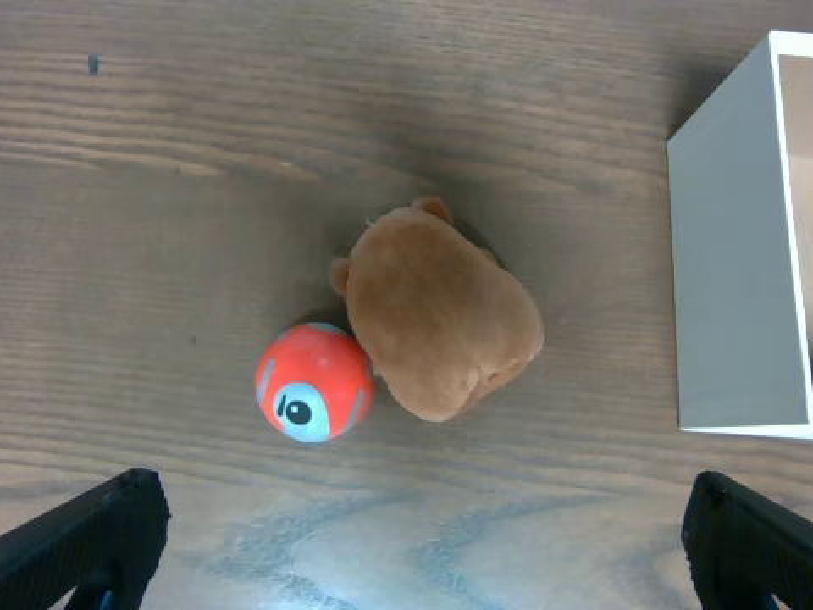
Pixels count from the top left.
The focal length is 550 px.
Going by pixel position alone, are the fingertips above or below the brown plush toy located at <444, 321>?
The fingertips appear below the brown plush toy located at <444, 321> in the image.
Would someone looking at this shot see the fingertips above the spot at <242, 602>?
Yes.
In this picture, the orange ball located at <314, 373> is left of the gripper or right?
That's left.
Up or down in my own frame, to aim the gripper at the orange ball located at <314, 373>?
To aim directly at the orange ball located at <314, 373>, the end effector must shift, in its own frame, down.
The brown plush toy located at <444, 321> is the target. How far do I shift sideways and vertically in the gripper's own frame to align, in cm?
It's 1.2 cm to the right and 3.8 cm down in the gripper's frame.
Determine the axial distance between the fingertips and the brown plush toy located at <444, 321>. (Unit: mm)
Still 139 mm.
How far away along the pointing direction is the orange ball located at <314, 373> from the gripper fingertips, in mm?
Something like 145 mm.
